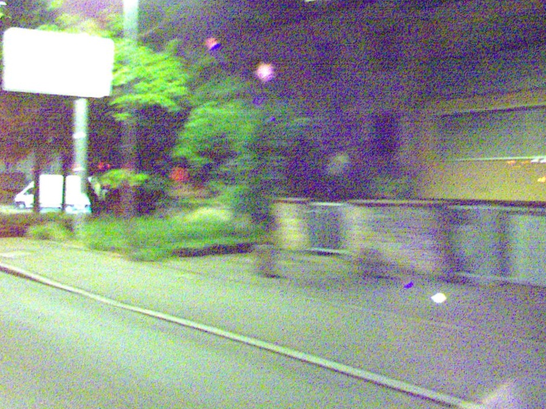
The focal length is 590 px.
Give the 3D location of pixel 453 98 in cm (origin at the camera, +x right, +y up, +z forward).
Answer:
(494, 282, 1578)

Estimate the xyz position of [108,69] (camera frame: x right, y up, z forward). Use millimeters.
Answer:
(-3585, 2886, 13032)

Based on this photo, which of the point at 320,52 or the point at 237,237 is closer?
the point at 237,237

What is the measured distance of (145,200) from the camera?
16.6 m

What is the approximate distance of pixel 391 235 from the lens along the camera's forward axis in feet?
34.9

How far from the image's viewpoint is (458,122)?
629 inches

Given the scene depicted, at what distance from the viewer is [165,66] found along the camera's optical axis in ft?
46.5

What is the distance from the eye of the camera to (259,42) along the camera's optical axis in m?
23.1

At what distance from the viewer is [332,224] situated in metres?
11.9

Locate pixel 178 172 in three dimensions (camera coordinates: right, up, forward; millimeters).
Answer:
(-2489, 839, 15894)

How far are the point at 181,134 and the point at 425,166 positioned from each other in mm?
6895

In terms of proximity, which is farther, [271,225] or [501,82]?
[501,82]

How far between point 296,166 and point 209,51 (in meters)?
4.19

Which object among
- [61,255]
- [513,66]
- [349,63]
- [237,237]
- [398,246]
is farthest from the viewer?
[349,63]

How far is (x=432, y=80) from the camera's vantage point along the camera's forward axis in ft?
53.2

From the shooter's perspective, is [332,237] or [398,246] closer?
[398,246]

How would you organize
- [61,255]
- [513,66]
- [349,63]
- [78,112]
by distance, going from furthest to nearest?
[349,63] → [78,112] → [513,66] → [61,255]

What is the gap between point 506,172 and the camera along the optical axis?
14.8 metres

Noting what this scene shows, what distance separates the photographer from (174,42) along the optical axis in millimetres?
14513

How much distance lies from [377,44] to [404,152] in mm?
3749

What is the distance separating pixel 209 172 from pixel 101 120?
3926 mm

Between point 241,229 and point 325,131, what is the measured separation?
4528mm

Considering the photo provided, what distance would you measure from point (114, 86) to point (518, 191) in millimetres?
10452
